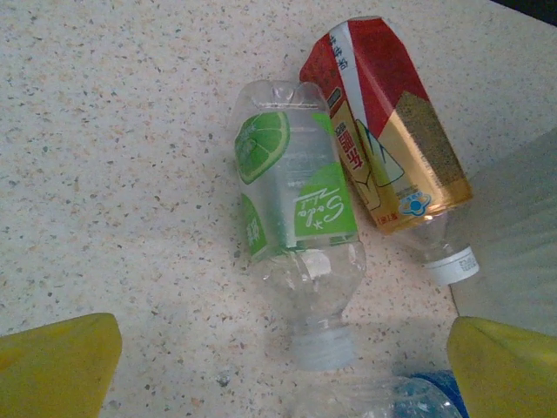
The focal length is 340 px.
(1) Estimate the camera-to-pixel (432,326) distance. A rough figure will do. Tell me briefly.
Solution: Estimated at 0.24 meters.
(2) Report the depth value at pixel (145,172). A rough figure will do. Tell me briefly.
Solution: I'd say 0.21 meters.
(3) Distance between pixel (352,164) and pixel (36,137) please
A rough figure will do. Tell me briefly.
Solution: Around 0.20 meters.
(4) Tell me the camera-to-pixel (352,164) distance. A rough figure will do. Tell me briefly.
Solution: 0.23 meters from the camera.
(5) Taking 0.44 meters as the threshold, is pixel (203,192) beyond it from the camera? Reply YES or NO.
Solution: NO
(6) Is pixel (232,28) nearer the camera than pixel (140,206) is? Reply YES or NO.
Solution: NO
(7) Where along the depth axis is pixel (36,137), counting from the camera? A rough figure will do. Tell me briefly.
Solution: 0.20 meters or so.
